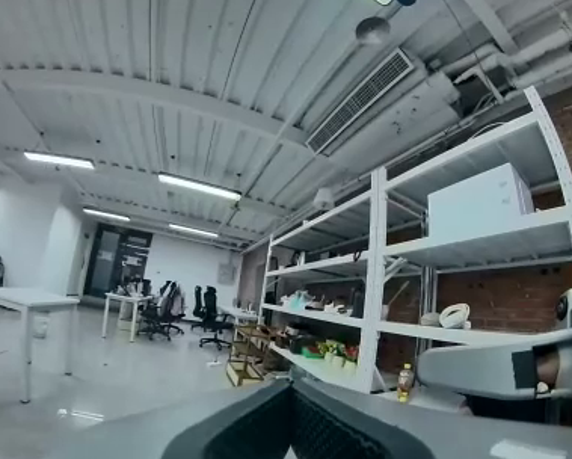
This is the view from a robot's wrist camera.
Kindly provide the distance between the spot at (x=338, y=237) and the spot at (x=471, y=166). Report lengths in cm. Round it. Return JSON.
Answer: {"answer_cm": 158}
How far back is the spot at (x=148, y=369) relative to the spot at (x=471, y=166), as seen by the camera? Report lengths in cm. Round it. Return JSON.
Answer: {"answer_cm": 113}
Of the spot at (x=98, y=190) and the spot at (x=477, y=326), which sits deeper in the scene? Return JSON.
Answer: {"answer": "spot at (x=98, y=190)"}
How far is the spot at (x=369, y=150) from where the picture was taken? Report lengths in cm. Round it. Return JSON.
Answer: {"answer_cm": 206}
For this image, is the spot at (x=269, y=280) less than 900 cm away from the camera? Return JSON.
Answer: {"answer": true}
